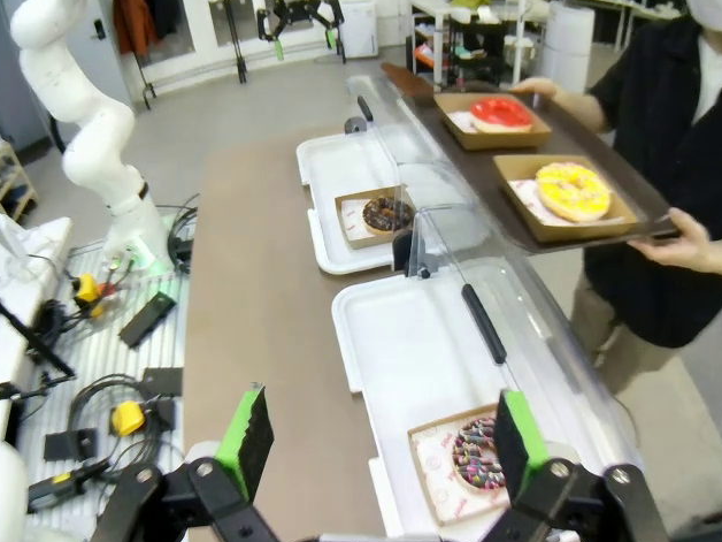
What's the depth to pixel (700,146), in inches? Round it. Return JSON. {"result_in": 16}
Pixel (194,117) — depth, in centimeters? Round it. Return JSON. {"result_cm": 328}
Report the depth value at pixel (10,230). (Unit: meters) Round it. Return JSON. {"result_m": 0.77}
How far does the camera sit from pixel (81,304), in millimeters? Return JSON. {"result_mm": 837}
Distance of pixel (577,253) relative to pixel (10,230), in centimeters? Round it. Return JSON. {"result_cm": 220}
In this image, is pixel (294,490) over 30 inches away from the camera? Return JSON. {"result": false}
